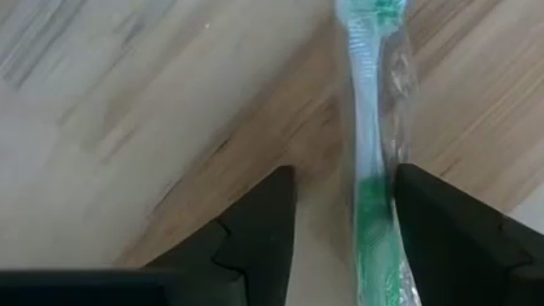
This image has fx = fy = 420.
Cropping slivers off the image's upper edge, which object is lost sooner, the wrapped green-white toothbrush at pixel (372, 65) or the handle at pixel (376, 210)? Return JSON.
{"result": "the wrapped green-white toothbrush"}

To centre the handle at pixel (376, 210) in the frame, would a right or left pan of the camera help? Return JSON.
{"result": "right"}

